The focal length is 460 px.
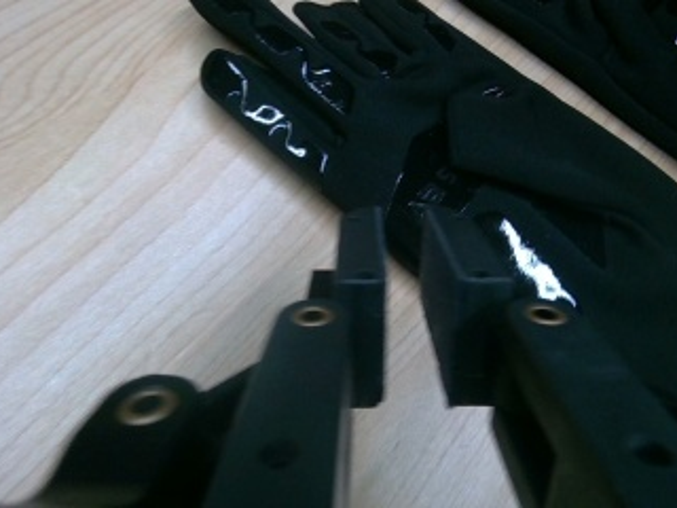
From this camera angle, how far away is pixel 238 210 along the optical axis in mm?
140

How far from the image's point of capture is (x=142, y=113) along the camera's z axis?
0.492 ft

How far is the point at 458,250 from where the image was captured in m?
0.088

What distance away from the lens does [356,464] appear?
0.378ft

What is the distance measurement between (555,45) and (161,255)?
17.5 centimetres

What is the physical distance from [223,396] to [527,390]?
0.043 metres

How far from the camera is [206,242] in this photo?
0.134 meters

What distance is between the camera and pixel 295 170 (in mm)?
147

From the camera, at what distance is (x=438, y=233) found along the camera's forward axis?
0.095 meters

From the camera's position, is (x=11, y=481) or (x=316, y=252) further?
(x=316, y=252)

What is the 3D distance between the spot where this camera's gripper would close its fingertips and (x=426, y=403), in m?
0.041

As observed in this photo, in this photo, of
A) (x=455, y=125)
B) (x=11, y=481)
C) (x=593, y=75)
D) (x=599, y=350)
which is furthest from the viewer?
(x=593, y=75)

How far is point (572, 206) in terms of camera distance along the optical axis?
0.154m

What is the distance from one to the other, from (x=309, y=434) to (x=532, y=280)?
10.6cm

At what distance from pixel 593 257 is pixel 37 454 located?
16.3 cm

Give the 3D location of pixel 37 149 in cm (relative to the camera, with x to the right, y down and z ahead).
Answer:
(-8.7, -3.0, 13.9)

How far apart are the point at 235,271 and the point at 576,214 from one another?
0.380ft

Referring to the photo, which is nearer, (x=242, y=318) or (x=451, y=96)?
(x=242, y=318)

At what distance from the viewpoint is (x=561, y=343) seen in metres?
0.064

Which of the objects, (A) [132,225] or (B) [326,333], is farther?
(A) [132,225]

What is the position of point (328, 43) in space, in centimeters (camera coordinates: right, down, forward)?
(-0.3, -7.7, 16.9)

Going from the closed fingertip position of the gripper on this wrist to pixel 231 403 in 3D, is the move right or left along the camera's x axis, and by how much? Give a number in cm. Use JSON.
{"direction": "left", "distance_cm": 3.2}

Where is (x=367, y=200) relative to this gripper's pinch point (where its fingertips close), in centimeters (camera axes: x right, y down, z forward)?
(-0.9, -1.8, 2.6)

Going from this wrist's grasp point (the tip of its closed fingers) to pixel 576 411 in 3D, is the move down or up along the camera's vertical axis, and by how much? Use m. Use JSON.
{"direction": "down", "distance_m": 0.016}

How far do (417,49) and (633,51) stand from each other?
0.324ft

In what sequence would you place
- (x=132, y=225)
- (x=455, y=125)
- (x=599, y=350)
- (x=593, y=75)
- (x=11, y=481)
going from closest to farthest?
(x=599, y=350) < (x=11, y=481) < (x=132, y=225) < (x=455, y=125) < (x=593, y=75)

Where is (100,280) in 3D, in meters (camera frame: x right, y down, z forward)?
(-0.063, 0.007, 0.125)
